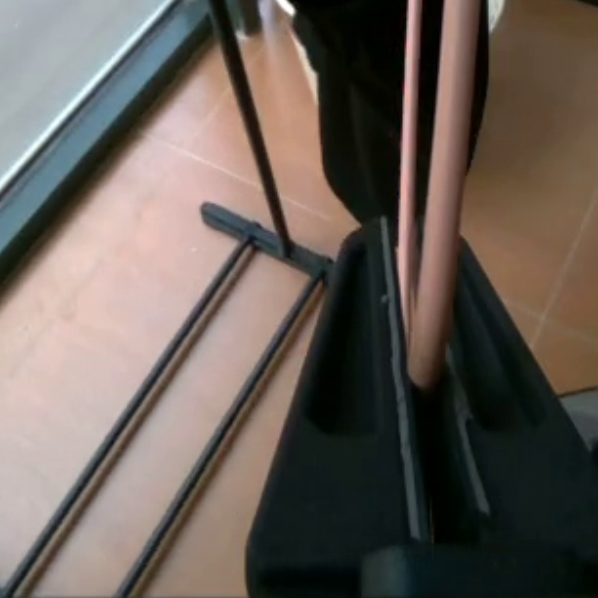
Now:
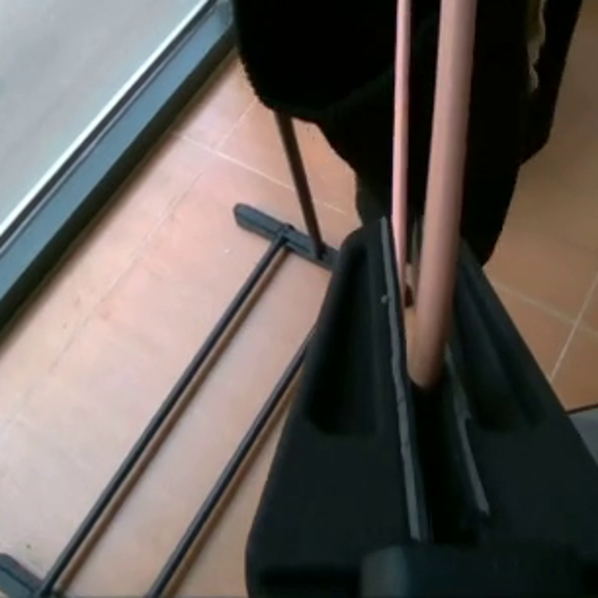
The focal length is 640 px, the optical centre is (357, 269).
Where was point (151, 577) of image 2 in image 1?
[116, 581]
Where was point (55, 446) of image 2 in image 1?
[16, 451]
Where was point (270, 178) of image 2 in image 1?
[237, 176]
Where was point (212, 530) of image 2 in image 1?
[178, 533]
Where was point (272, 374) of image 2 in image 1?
[240, 373]
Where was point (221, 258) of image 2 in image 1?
[188, 257]
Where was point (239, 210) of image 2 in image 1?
[206, 208]
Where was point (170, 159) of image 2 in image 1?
[135, 159]
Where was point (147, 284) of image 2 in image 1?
[111, 285]
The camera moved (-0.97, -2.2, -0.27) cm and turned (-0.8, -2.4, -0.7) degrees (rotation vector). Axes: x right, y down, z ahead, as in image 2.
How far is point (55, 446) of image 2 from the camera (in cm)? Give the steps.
Match in image 1: (16, 451)
Lens distortion: small
Corrected for the turn = (16, 451) rotated by (0.8, 2.4, 0.7) degrees = (49, 434)
Parallax in y = 434 - 446 = -12 px
Pixels from centre = 434 - 269 = 165 px
Depth = (focal length × move down - pixels from centre × move ahead) / parallax = (640 × (-2.2) - 165 × (-0.27)) / (-12) = (-1408 - (-44.55)) / (-12) = -1363.45 / (-12) = 113.6 cm
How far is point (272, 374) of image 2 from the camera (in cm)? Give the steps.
Match in image 1: (240, 373)
Lens distortion: small
Corrected for the turn = (240, 373) rotated by (0.8, 2.4, 0.7) degrees = (267, 362)
Parallax in y = 362 - 374 = -12 px
Pixels from centre = 362 - 269 = 93 px
Depth = (focal length × move down - pixels from centre × move ahead) / parallax = (640 × (-2.2) - 93 × (-0.27)) / (-12) = (-1408 - (-25.11)) / (-12) = -1382.89 / (-12) = 115.2 cm
